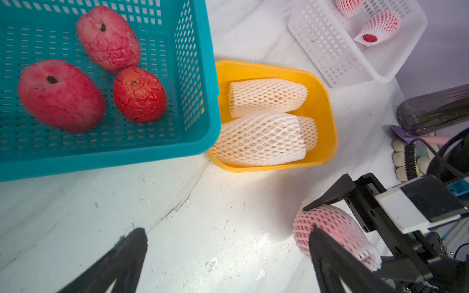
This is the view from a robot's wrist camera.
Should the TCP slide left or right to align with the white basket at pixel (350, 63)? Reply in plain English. Easy: right.
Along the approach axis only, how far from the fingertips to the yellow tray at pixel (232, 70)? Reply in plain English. 232 mm from the fingertips.
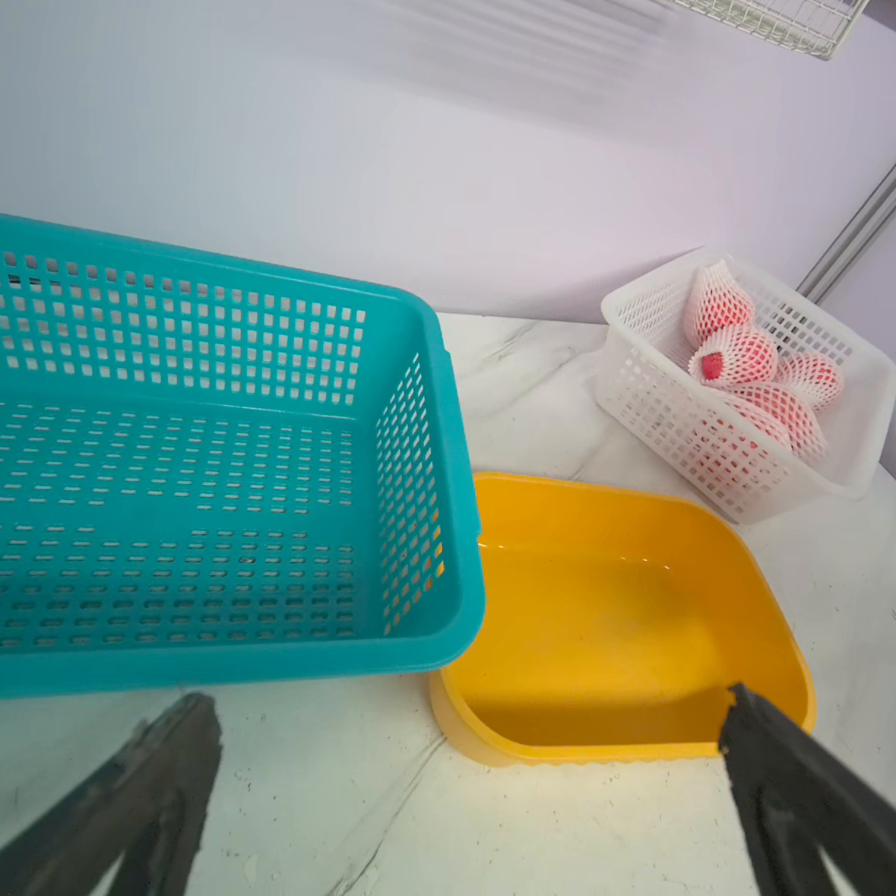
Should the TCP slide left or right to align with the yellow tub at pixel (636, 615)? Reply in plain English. Easy: right.
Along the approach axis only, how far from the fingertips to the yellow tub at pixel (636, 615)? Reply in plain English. 225 mm from the fingertips.
